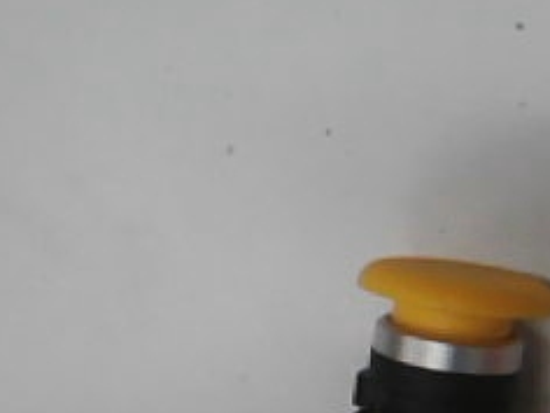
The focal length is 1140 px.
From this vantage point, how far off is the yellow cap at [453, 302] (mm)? 207 millimetres or so.
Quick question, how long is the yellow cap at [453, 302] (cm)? I make the yellow cap at [453, 302] about 3 centimetres.
